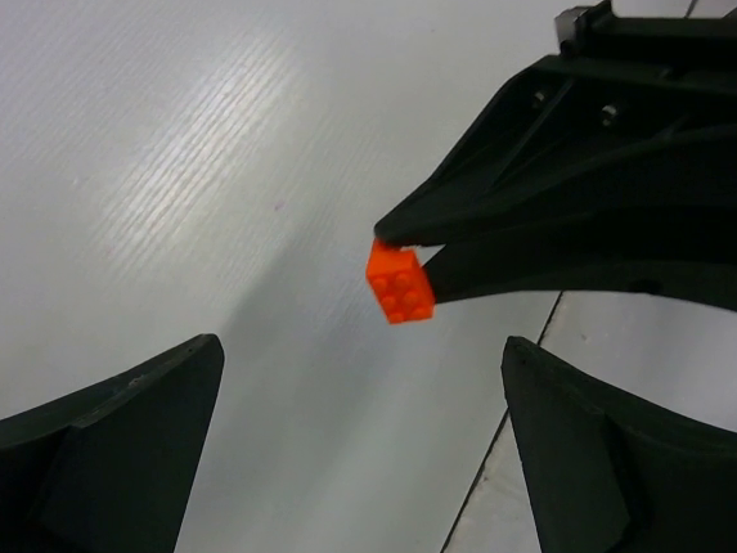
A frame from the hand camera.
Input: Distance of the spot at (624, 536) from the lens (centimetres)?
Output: 7.3cm from the camera.
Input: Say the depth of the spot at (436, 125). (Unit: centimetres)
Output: 41.0cm from the camera.
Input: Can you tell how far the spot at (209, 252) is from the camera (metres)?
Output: Depth: 0.325m.
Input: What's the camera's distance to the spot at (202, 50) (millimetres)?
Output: The spot at (202, 50) sits about 327mm away.
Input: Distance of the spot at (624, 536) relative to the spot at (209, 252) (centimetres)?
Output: It's about 29.4cm.
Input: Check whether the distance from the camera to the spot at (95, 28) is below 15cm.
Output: no
